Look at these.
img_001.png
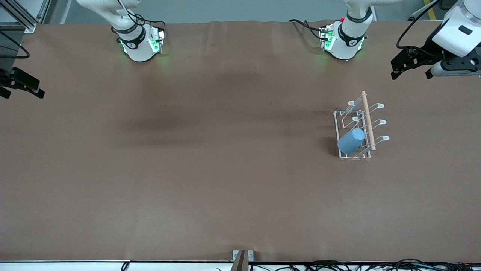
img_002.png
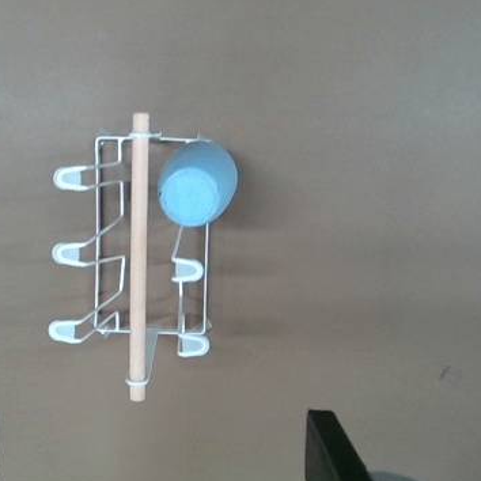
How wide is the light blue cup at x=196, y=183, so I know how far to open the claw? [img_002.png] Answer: Measured across, the light blue cup at x=196, y=183 comes to 70mm.
